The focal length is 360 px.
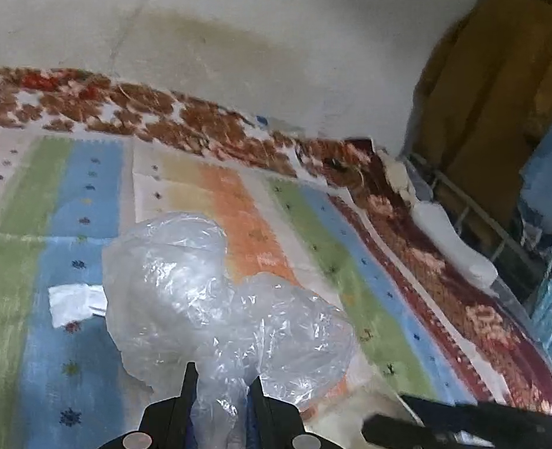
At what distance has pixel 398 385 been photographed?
52.4 cm

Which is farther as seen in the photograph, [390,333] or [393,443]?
[390,333]

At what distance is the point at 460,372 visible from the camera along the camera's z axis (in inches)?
24.34

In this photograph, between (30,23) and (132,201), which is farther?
(30,23)

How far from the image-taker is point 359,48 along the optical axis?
124.3cm

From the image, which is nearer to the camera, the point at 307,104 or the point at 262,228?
the point at 262,228

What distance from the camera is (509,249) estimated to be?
1012mm

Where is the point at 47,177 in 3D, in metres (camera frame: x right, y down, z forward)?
(-0.441, -0.111, 0.608)

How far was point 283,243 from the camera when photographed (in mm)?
748

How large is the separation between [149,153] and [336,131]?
0.82m

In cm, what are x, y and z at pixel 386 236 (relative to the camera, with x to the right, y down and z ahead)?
(34.0, 2.8, 107.2)

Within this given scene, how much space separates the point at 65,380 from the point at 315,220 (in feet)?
2.35

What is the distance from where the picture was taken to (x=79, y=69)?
1.01m

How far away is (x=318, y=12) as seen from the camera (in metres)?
1.13

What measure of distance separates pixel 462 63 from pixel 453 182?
0.47 meters

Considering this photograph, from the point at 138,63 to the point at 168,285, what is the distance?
1.19 metres

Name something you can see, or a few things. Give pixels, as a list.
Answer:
- crumpled clear plastic bag [215,299]

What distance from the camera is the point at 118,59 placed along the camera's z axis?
103.3cm
